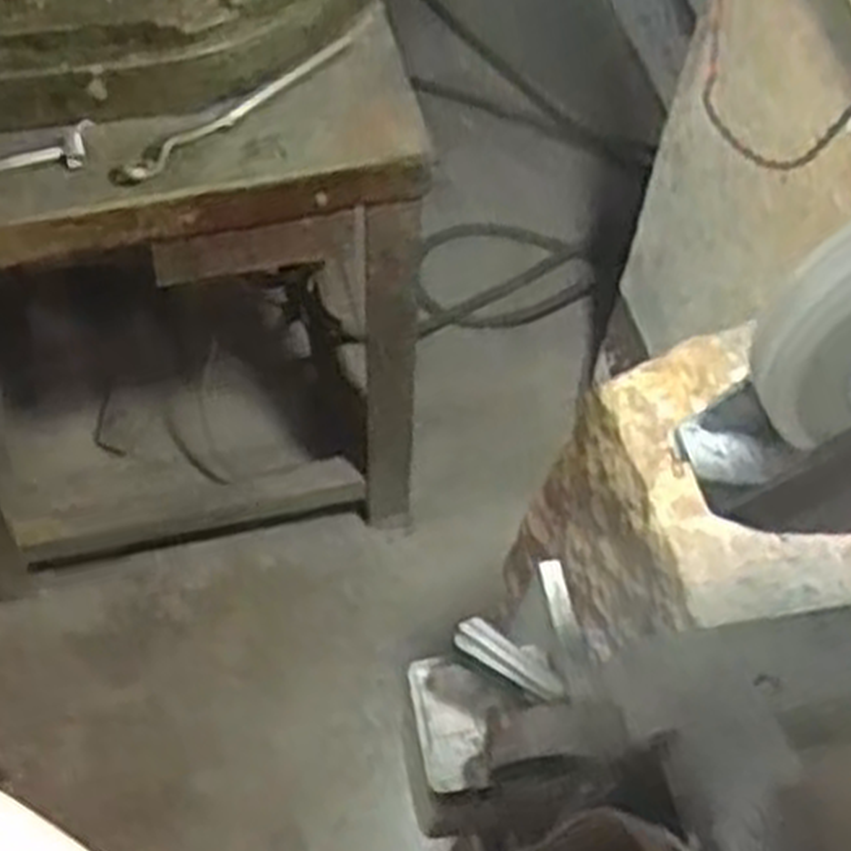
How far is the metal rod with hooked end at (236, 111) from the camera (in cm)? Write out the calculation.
Edge pixels: (117, 184), (375, 18)
True span ≈ 26.0 cm
Apparent span = √((375 − 117)² + (184 − 18)²) = 307 px
Focal length ≈ 1240 px
Depth = focal length × true span ÷ apparent span = 1240 × 26.0 ÷ 307 = 105.0 cm
